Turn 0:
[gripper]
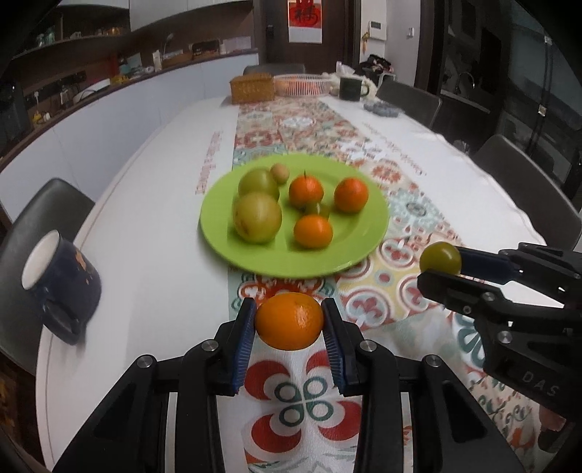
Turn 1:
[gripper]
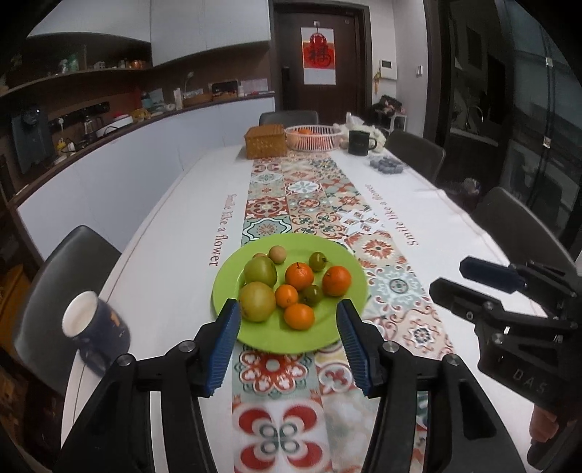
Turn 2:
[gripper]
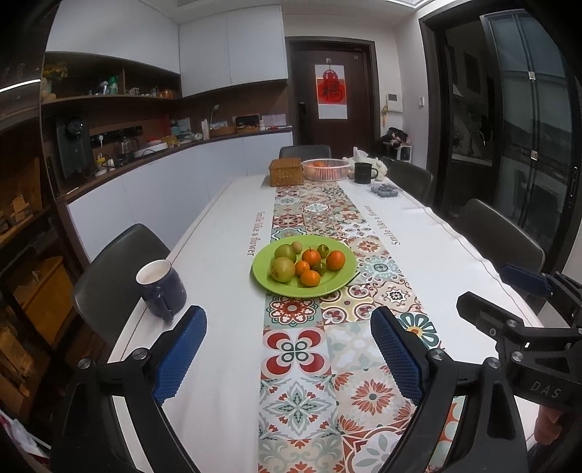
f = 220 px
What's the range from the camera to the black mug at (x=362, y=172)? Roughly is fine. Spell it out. ninety-eight centimetres
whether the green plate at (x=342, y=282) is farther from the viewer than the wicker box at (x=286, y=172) nope
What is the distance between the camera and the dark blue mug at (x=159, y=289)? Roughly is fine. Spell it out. thirty-five centimetres
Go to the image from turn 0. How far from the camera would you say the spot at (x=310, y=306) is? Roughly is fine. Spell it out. eleven centimetres
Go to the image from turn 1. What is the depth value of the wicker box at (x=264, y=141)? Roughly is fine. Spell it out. seventy-eight centimetres
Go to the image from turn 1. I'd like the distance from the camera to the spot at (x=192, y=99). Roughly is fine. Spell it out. one hundred fifty-one centimetres
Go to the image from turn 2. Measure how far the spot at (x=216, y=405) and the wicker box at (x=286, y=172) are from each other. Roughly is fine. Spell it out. ninety-six centimetres
